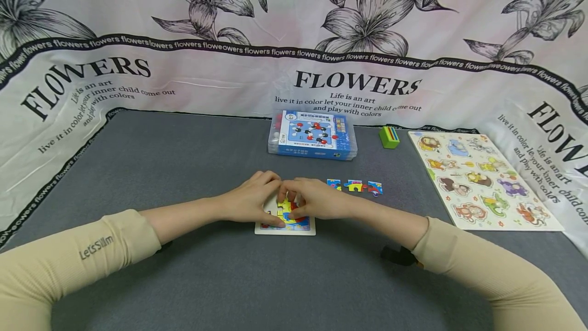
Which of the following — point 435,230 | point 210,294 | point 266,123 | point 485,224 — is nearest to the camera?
point 435,230

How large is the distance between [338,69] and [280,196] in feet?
1.125

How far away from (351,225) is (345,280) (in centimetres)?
10.7

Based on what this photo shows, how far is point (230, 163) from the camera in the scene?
49.5 centimetres

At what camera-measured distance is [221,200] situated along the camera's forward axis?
1.158ft

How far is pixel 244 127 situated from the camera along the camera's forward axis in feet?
1.892

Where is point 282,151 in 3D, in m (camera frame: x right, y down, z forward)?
(-0.015, -0.038, 0.506)

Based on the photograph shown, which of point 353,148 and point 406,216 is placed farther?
point 353,148

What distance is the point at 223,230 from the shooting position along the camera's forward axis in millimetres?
393

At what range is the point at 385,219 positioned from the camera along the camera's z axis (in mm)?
315

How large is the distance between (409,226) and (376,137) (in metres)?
0.336

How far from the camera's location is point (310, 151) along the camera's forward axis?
1.656 feet

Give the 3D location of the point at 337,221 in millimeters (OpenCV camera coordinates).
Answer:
(90, 116, 422)

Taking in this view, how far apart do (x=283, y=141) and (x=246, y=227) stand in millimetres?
218

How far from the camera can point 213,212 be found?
1.107ft

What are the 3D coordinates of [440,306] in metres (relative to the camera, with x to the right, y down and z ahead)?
(0.234, 0.240, 0.345)

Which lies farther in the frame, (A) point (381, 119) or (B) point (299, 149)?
(A) point (381, 119)

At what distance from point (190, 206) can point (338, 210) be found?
8.70 inches

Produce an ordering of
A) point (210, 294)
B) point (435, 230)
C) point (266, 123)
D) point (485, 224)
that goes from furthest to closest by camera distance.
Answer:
point (266, 123) > point (485, 224) > point (210, 294) > point (435, 230)

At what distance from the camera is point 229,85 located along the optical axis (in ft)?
1.736

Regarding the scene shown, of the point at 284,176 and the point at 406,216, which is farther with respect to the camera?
the point at 284,176

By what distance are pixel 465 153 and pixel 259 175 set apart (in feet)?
1.735

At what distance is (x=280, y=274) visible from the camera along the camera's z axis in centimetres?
35.9
